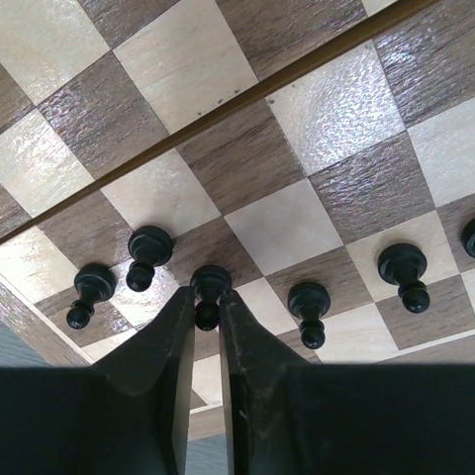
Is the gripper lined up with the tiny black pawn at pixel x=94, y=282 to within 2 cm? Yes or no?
No
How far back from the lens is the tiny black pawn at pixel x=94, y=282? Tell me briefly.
15.8 cm from the camera.
